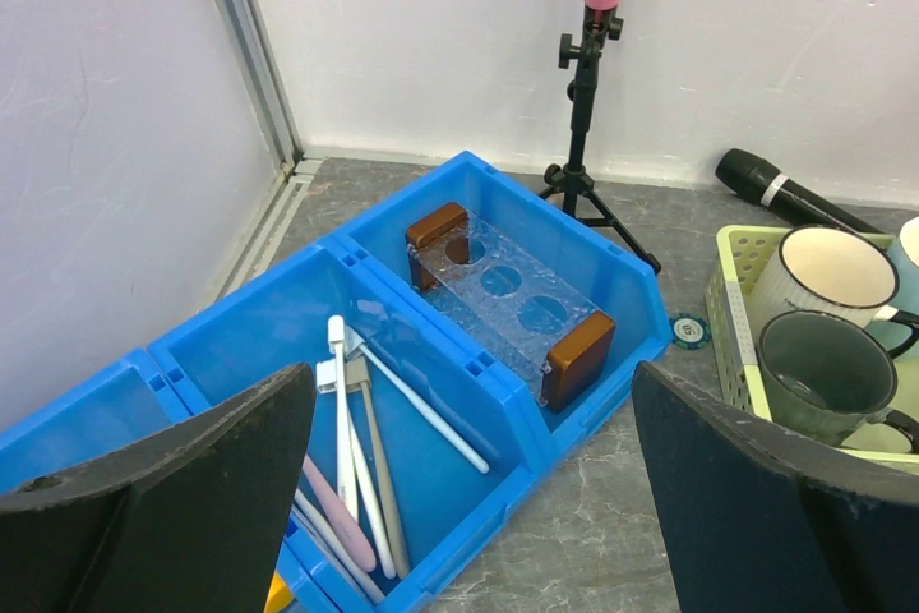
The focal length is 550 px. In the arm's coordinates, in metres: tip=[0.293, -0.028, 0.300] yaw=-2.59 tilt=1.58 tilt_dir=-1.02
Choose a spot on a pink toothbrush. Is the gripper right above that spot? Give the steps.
Pink toothbrush: pixel (349, 533)
Where the gripper would land: (475, 608)
Offset right in the picture ≈ -0.088 m
Offset up in the picture ≈ 0.045 m
Picture right, in the arm's axes = (cos(yaw), sin(yaw)) = (cos(-2.59), sin(-2.59)) = (-0.852, -0.524)
Picture up, in the arm's axes = (-sin(yaw), cos(yaw)) = (0.524, -0.852)
Move = offset right * picture right + offset up * picture up = -0.088 * (-0.852, -0.524) + 0.045 * (0.524, -0.852) = (0.099, 0.008) m
New position = tip + move = (0.293, -0.028) + (0.099, 0.008) = (0.392, -0.020) m
Length of the move = sqrt(0.099^2 + 0.008^2) = 0.099 m
Lined up (within 0.02 m)? 0.099 >= 0.02, so no
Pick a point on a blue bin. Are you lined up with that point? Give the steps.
Blue bin: pixel (123, 405)
Where the gripper would land: (475, 608)
Offset right in the picture ≈ -0.239 m
Offset up in the picture ≈ 0.110 m
Picture right, in the arm's axes = (cos(yaw), sin(yaw)) = (cos(-2.59), sin(-2.59)) = (-0.852, -0.524)
Picture up, in the arm's axes = (-sin(yaw), cos(yaw)) = (0.524, -0.852)
Move = offset right * picture right + offset up * picture up = -0.239 * (-0.852, -0.524) + 0.110 * (0.524, -0.852) = (0.261, 0.032) m
New position = tip + move = (0.293, -0.028) + (0.261, 0.032) = (0.554, 0.004) m
Length of the move = sqrt(0.261^2 + 0.032^2) = 0.263 m
Lined up (within 0.02 m)? 0.263 >= 0.02, so no
